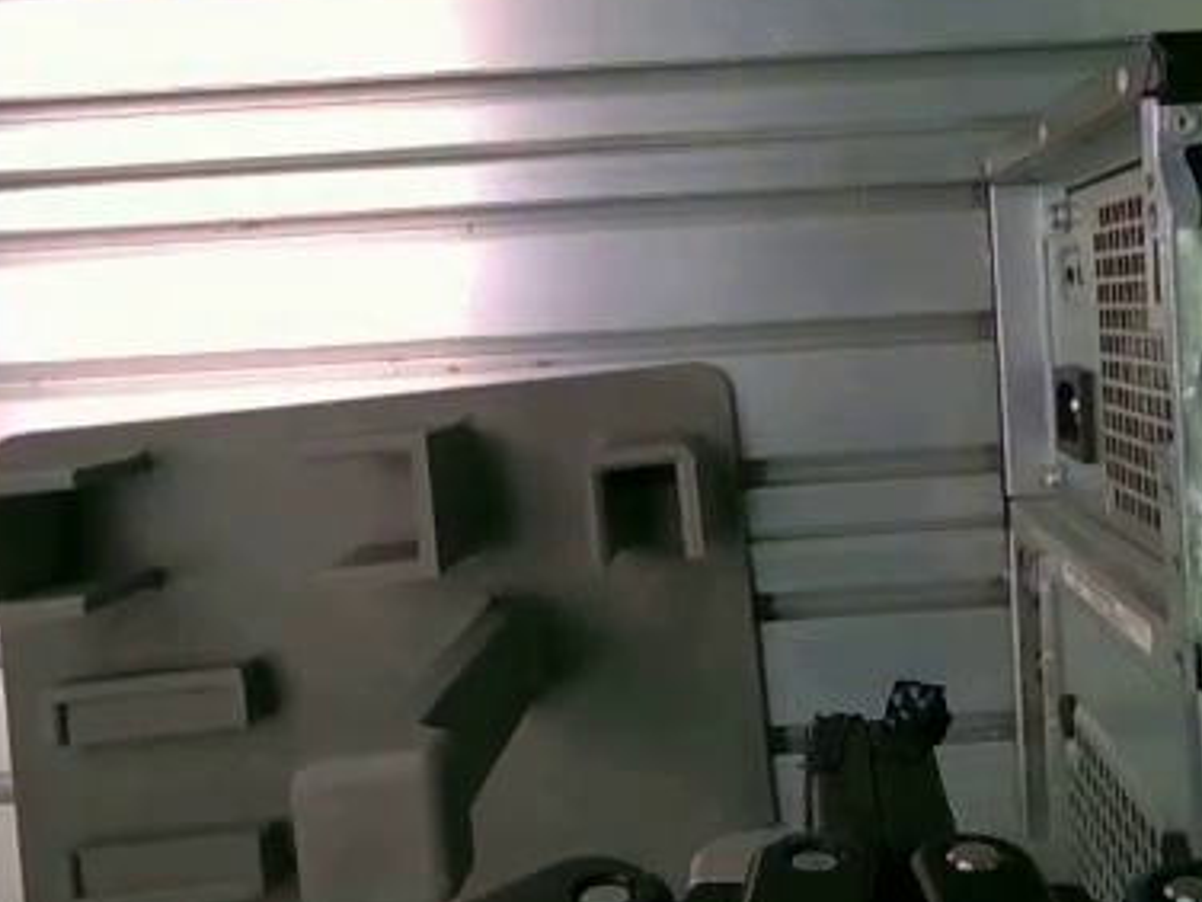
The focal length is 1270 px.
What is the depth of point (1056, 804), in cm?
31.7
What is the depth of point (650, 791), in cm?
36.7
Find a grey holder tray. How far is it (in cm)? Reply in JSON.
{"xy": [356, 660], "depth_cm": 36.5}
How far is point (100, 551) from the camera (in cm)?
36.5
